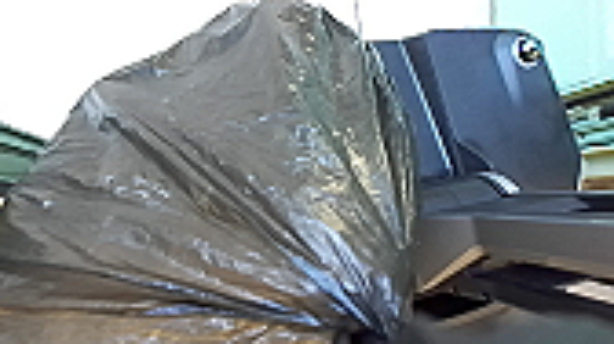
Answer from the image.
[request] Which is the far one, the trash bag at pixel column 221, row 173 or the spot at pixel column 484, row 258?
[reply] the spot at pixel column 484, row 258
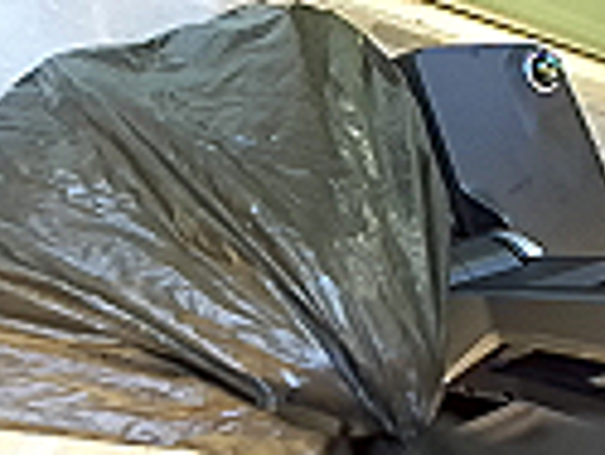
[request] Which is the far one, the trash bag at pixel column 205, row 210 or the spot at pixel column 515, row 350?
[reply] the spot at pixel column 515, row 350
